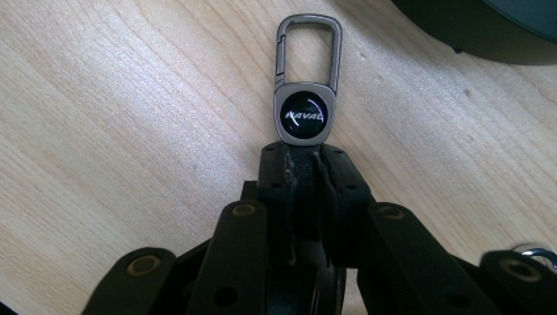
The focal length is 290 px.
Prompt: Okay, the metal keychain @ [306, 92] versus point [541, 130]: which one's closer to the camera? Answer in a sentence.
Response: In the comparison between the metal keychain @ [306, 92] and point [541, 130], the closer to the camera is the metal keychain @ [306, 92].

Prompt: Looking at this photo, what's the depth of point [235, 125]? I need it in millimeters. Answer in a sentence.
Response: The scene depth at point [235, 125] is 105 mm.

Prompt: Estimate, in the real 3D scene, the distance from point [553, 194] to the metal keychain @ [306, 92]. I need it in millimeters. Answer in a sentence.
Response: The vector from point [553, 194] to the metal keychain @ [306, 92] has a length of 108 mm.

Prompt: From this vantage point, how far off is point [430, 193]? I need it in millimeters. Answer in a sentence.
Response: The camera sees point [430, 193] at a depth of 110 mm.

Prompt: So how far away from us is point [553, 194] in this picture? I need it in millimeters. Answer in a sentence.
Response: Point [553, 194] sits 110 mm from the camera.

Prompt: Distance, point [430, 193] to point [230, 131]? I need it in millimeters. Answer in a sentence.
Response: The straight-line distance between point [430, 193] and point [230, 131] is 80 mm.

Prompt: Please tell me the depth of point [66, 213] as seen from the camera. I need it in millimeters. Answer in a sentence.
Response: Point [66, 213] appears at a camera distance of 114 mm.

